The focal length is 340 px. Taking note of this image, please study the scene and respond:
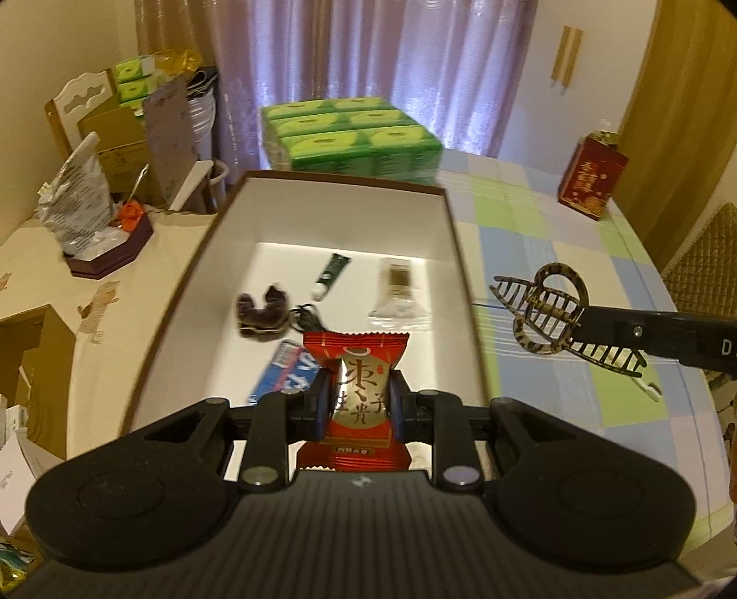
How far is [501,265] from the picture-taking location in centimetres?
49.5

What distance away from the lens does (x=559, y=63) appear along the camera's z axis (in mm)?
828

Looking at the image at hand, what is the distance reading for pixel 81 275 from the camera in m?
0.75

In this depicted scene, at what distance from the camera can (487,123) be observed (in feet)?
4.77

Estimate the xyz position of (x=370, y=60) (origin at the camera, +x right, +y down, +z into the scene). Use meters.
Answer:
(0.040, -1.035, 1.280)

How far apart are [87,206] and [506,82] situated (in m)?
1.73

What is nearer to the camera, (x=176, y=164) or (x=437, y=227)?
(x=437, y=227)

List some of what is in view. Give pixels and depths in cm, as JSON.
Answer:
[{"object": "box", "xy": [454, 258], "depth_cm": 33.2}]

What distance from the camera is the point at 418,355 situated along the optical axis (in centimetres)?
37.6

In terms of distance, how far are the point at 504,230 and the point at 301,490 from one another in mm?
582

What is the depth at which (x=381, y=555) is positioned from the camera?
4.1cm

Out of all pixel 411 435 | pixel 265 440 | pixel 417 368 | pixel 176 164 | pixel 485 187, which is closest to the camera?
pixel 265 440

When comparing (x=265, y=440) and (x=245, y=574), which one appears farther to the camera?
(x=265, y=440)

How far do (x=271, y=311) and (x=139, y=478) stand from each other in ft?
1.03

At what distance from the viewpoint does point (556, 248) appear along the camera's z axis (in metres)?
0.54

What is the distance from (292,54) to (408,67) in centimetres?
52.7

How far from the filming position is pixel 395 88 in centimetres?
140.8

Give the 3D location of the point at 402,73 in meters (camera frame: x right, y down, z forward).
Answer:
(0.190, -1.010, 1.345)
